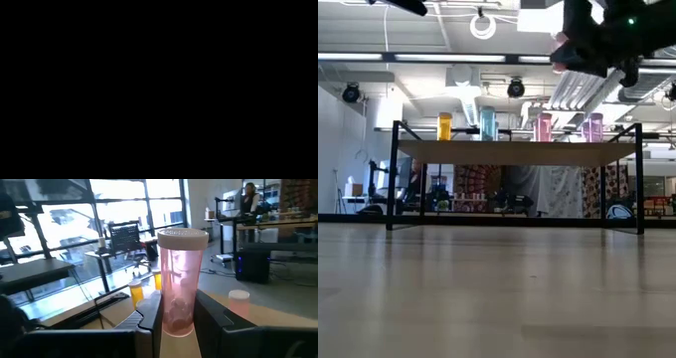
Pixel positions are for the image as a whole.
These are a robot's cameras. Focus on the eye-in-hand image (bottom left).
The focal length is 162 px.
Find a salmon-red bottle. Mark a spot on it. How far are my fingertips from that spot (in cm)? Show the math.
Where the fingertips would meet: at (177, 296), depth: about 10.9 cm
Salmon-red bottle: at (180, 278), depth: about 8.3 cm
Ahead = object depth - fingertip depth = 8.3 - 10.9 = -2.6 cm
Right of the fingertips: about -0.1 cm
Down from the fingertips: about -1.3 cm
Total distance = sqrt(ahead^2 + right^2 + down^2) = sqrt((-2.6)^2 + (-0.1)^2 + (-1.3)^2) = 2.9 cm
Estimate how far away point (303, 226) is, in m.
2.245
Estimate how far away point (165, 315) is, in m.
0.096
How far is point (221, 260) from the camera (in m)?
3.475
